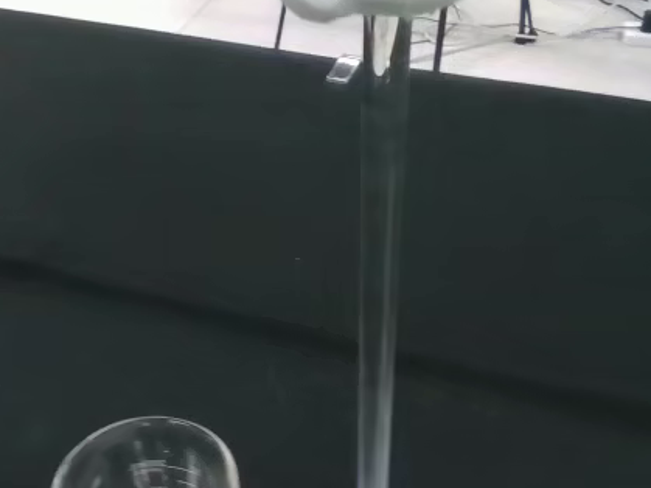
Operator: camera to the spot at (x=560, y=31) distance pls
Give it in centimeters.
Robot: ~271.9 cm
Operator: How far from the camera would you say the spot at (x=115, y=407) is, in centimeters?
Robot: ~50.0 cm
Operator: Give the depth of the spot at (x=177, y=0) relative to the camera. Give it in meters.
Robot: ~2.654 m
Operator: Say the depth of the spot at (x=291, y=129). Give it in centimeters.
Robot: ~73.2 cm
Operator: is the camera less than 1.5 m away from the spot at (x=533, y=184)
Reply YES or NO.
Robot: YES
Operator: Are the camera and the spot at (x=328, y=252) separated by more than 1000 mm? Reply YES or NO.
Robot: NO
